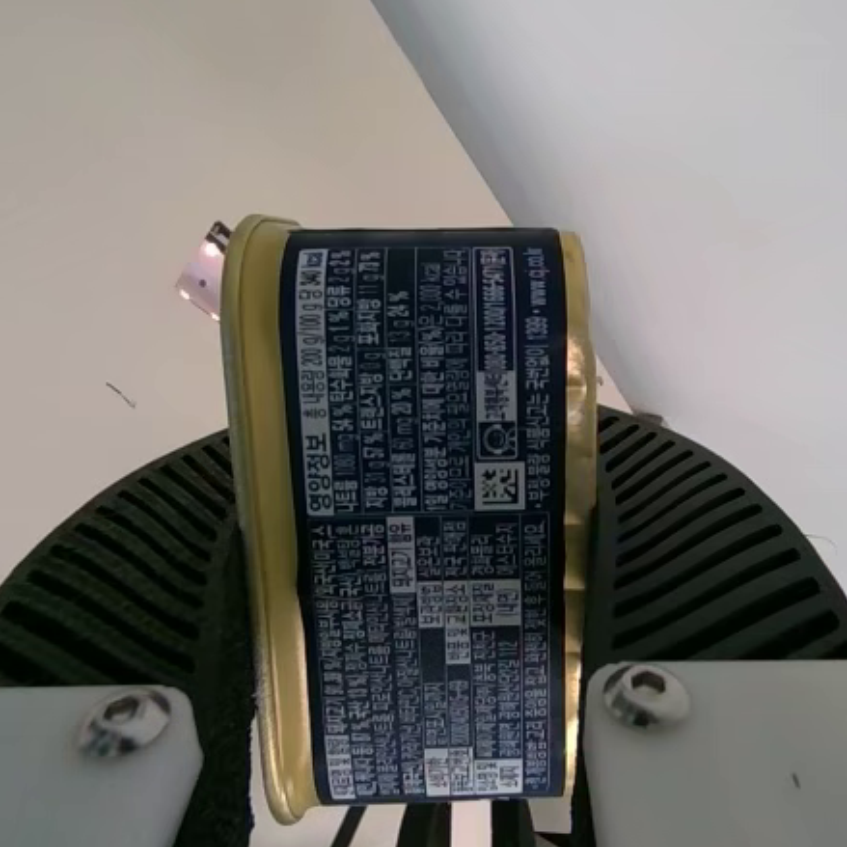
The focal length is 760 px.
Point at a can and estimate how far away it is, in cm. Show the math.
Pixel: (435, 514)
Edges: (397, 233), (447, 799)
Span in pixels = sqrt((447 - 397)^2 + (799 - 233)^2) = 568 px
Actual span ≈ 8.1 cm
Distance from the camera = focal length * actual span / span in pixels = 760 * 8.1 / 568 = 10.8 cm
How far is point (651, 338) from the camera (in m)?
0.88
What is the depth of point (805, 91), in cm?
52.8
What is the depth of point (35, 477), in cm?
41.7
